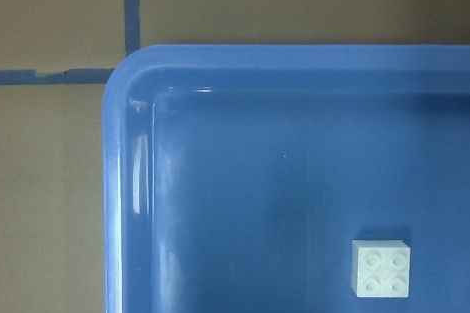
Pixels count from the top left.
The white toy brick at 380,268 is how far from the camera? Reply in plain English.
Somewhere near 28.5 cm.
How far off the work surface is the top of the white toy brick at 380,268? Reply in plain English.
It reaches 2.4 cm.
